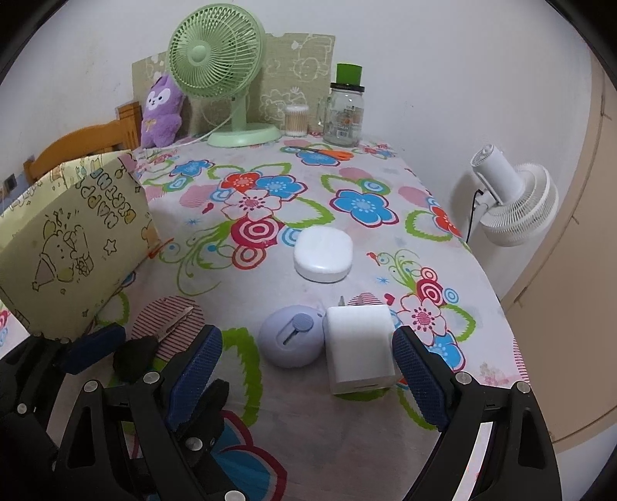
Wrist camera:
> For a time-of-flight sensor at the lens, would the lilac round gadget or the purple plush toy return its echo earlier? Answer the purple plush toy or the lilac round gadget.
the lilac round gadget
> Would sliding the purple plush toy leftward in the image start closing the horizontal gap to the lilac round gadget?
no
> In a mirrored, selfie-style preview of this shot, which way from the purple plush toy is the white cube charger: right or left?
left
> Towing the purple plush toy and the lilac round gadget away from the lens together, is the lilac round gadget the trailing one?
yes
